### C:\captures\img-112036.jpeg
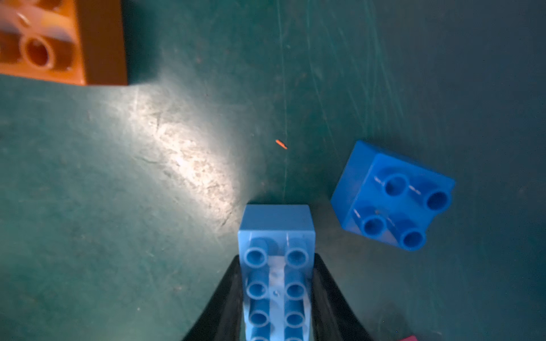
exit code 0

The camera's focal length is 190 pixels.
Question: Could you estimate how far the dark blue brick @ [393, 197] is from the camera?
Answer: 7.0 centimeters

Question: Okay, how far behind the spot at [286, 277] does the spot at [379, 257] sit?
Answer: 2.4 centimeters

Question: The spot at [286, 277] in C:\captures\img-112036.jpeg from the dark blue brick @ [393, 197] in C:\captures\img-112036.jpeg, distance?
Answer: 5.1 centimeters

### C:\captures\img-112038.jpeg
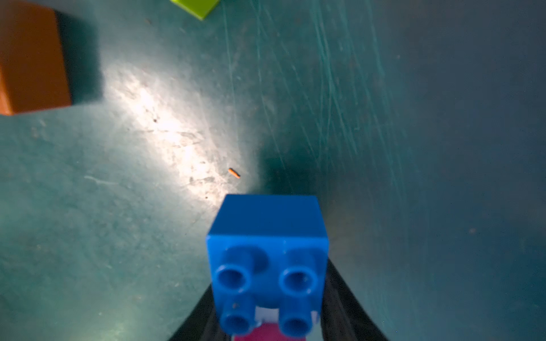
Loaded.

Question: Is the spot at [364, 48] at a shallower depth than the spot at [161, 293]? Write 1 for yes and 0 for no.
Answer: 1

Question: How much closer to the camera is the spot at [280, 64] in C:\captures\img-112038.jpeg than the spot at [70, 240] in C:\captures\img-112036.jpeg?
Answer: 3.5 centimeters

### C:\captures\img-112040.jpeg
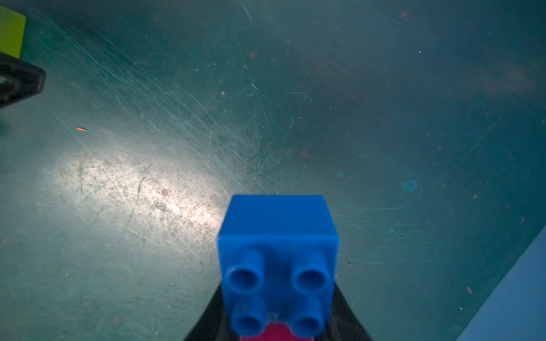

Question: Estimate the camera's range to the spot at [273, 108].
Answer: 17.4 centimeters

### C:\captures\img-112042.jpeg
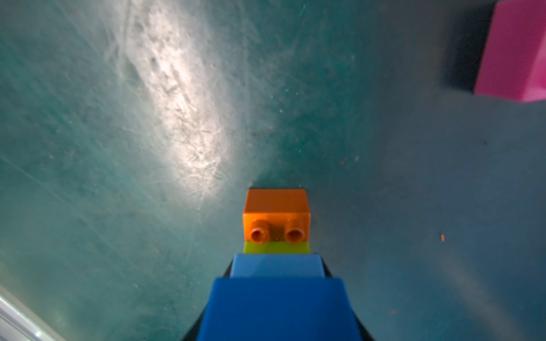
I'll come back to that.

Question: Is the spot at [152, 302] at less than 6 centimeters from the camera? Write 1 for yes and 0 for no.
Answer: 0

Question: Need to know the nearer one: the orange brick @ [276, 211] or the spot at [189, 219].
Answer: the orange brick @ [276, 211]

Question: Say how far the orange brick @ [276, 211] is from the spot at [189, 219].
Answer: 5.8 centimeters

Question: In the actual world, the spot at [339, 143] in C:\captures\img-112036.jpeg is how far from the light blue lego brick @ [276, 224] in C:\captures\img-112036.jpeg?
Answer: 4.3 centimeters

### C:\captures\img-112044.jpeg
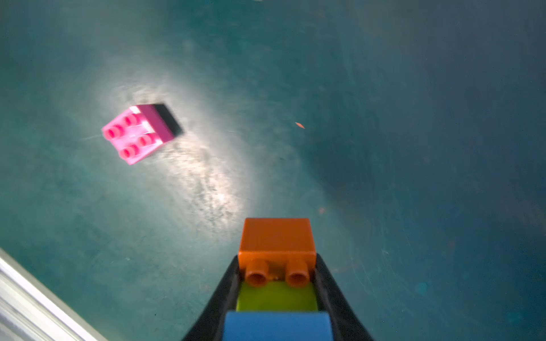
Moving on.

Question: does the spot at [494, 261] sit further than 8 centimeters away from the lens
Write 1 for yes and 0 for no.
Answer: 1

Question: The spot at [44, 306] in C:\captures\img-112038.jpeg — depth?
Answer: 12.1 centimeters

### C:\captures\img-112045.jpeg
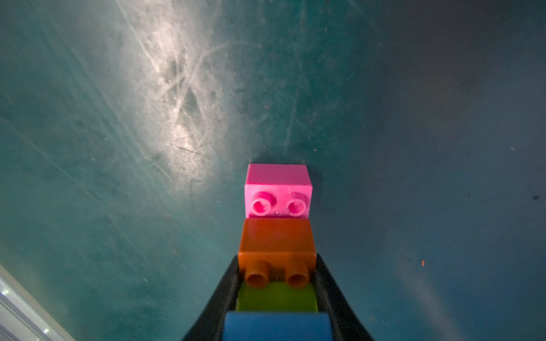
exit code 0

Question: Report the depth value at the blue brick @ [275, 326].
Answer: 5.5 centimeters

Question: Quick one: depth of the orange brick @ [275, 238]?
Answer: 8.0 centimeters

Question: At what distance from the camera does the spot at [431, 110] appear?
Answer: 9.2 centimeters

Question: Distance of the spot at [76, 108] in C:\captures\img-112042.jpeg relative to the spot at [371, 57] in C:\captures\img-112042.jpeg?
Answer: 12.9 centimeters

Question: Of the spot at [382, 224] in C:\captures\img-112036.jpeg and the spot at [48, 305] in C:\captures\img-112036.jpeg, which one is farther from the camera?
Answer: the spot at [48, 305] in C:\captures\img-112036.jpeg

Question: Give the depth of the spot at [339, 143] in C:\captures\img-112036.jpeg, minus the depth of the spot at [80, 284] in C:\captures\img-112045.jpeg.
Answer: -6.3 centimeters

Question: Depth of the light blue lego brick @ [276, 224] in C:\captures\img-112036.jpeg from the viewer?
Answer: 8.0 centimeters

